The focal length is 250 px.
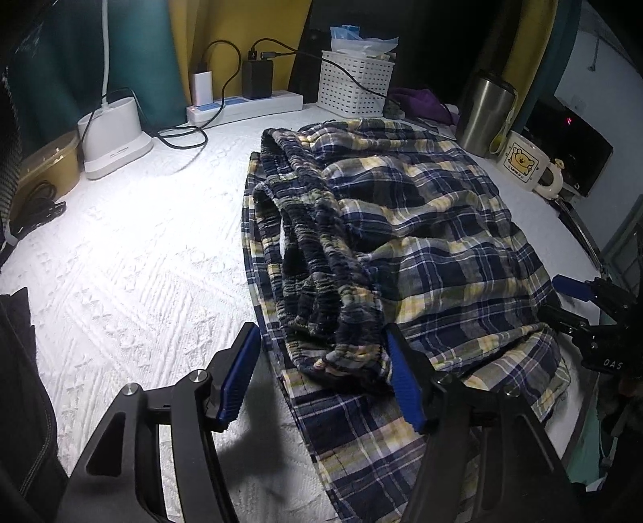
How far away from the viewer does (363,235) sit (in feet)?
0.376

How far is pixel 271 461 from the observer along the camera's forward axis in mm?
83

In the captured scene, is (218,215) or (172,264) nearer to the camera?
(172,264)

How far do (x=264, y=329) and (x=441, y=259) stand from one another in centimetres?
9.8

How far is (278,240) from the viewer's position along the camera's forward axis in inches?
5.80

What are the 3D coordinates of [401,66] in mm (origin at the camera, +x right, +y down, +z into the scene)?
(176, -440, 388)

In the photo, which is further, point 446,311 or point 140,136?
point 140,136

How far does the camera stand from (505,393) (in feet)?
0.191

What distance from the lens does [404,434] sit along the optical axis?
0.094 meters

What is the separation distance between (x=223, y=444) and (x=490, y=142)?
52.0 centimetres

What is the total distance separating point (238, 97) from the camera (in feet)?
1.005

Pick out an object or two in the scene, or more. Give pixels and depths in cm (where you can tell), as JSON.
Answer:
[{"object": "plaid pants", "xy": [386, 225], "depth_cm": 12.2}, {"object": "tan container", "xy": [48, 169]}, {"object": "white textured cloth", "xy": [133, 262], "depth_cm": 13.2}, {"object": "white basket", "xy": [351, 87], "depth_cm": 30.7}, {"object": "elastic waistband", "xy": [318, 282], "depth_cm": 10.2}]

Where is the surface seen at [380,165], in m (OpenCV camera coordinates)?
(0.037, -0.063, 0.141)

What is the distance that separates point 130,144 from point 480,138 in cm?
54.1

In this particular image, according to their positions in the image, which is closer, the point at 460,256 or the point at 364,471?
the point at 364,471

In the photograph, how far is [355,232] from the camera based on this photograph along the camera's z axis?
0.375 feet

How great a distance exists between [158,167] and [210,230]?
0.133m

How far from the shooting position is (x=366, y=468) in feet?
0.271
